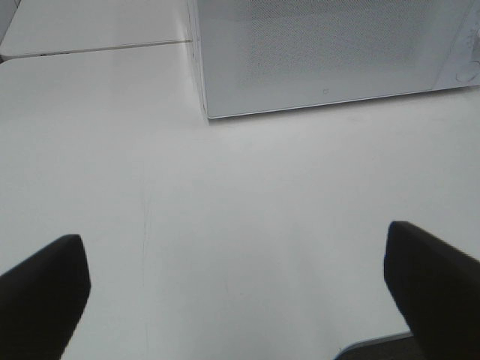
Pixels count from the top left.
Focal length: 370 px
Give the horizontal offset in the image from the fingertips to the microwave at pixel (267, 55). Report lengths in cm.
4.1 right
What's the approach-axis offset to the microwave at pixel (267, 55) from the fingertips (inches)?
14.7
